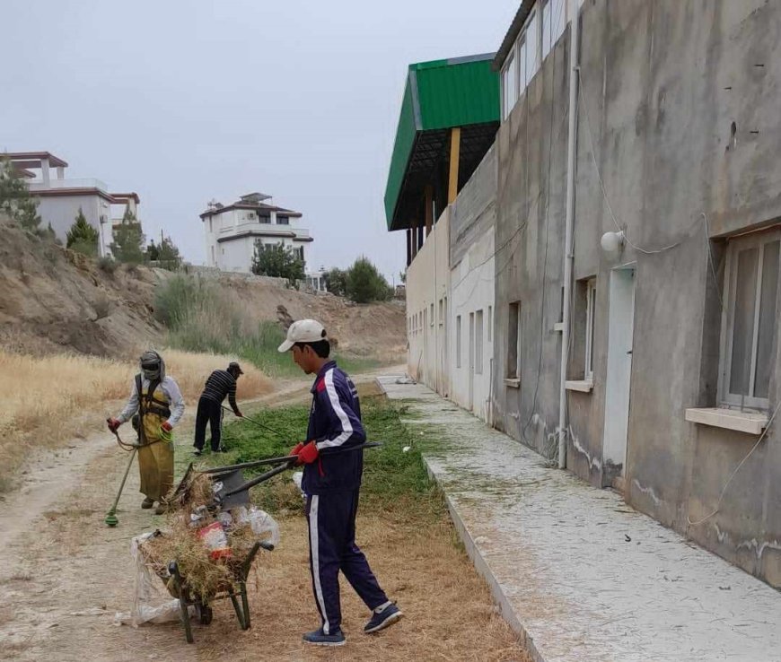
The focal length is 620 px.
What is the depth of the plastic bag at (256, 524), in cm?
391.6
